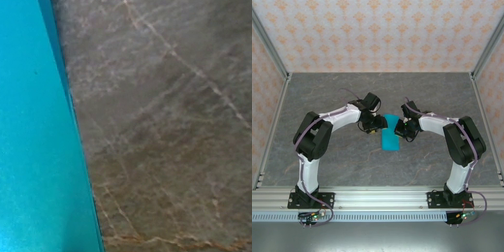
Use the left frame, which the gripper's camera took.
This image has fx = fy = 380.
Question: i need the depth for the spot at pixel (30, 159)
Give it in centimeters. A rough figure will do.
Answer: approximately 8 cm

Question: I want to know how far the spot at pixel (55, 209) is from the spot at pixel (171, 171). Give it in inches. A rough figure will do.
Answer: approximately 1 in

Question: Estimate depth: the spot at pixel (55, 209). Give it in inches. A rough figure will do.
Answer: approximately 3 in

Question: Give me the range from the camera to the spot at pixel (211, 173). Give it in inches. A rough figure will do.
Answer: approximately 3 in

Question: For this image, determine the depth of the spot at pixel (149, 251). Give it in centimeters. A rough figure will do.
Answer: approximately 8 cm

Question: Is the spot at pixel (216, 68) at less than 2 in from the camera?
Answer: nope

